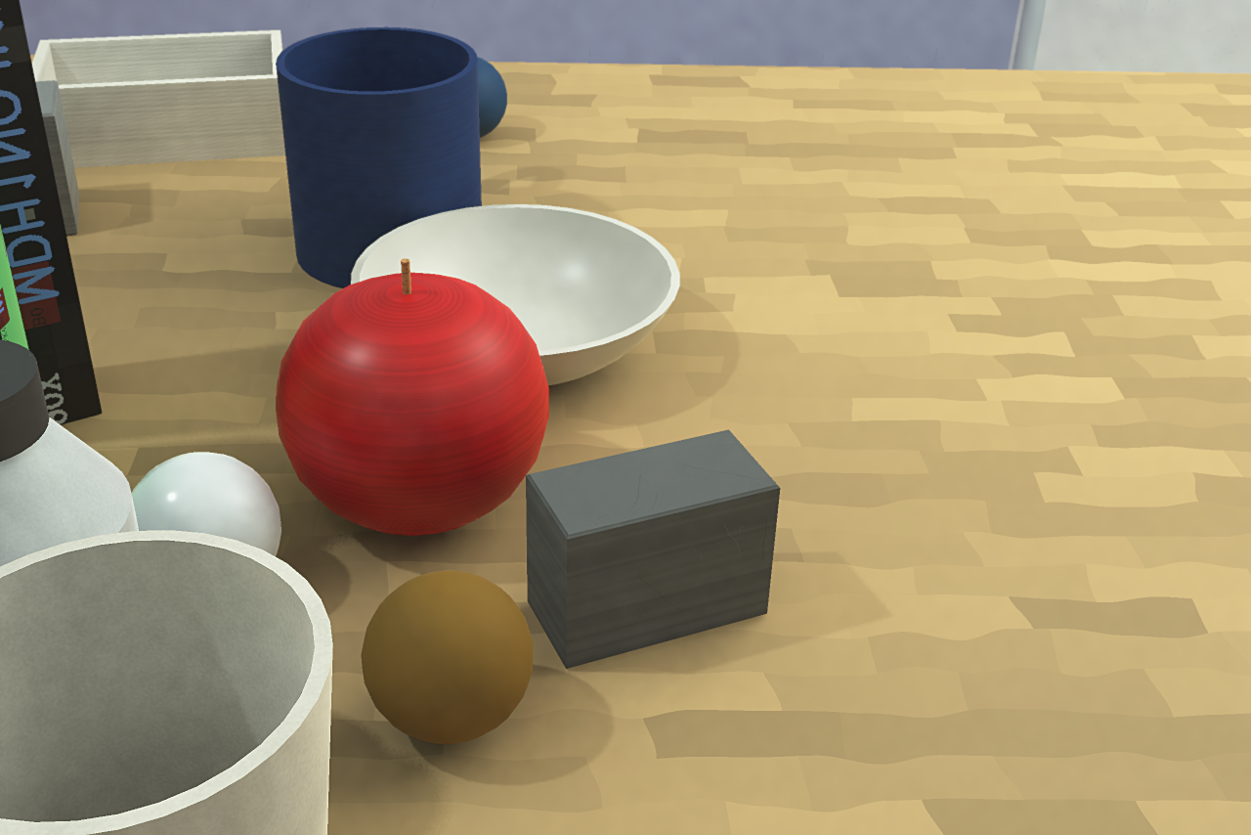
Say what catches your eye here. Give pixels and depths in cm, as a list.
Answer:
- mug [375, 138]: 53.4 cm
- bowl [544, 275]: 56.3 cm

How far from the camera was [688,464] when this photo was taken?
0.40m

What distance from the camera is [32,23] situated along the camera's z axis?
3182mm

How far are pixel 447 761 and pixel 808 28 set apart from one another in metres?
3.19

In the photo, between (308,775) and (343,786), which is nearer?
(308,775)

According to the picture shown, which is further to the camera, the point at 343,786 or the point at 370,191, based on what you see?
the point at 370,191

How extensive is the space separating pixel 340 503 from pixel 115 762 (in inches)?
5.33

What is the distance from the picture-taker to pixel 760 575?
403mm

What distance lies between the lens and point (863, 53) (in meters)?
3.41

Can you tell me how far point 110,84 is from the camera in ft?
2.12

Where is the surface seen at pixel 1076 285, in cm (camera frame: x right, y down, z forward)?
(18.3, -5.3, 59.0)

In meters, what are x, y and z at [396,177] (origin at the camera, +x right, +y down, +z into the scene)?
(-0.086, -0.090, 0.544)

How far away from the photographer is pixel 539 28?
10.825ft

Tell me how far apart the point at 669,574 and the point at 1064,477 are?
0.16 metres

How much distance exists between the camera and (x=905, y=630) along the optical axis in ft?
1.34

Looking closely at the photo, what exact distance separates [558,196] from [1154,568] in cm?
32.0

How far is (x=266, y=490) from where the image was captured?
1.322 feet

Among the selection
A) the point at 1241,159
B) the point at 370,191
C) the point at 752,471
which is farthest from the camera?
the point at 1241,159
